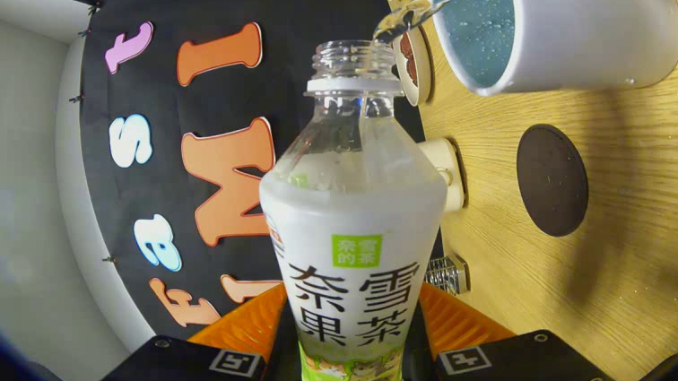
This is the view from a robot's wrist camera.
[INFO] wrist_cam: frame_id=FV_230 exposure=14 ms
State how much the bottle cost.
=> I can't tell the bottle's price from the photo.
Looking at this photo, what's the depth of pixel (186, 115) in millimetres?
=> about 743 millimeters
how far away is the round dark coaster seen at (551, 178) from the camera in this shot
Give it in millimetres.
=> about 178 millimeters
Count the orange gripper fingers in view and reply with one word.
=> Two
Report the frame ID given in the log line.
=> The frame ID is FV_230.
What's the camera depth reading for the white mug seen at (559, 16) in millimetres?
=> about 43 millimeters
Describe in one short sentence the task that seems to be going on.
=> Clear liquid is being poured from a bottle into a white mug.
Which is closer to where the photo was taken from, pixel (543, 258) or pixel (339, 264)?
=> pixel (339, 264)
